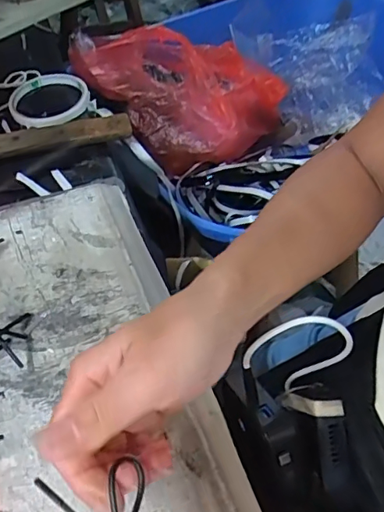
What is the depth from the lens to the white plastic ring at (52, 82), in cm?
56.1
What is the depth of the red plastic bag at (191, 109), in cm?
76.4
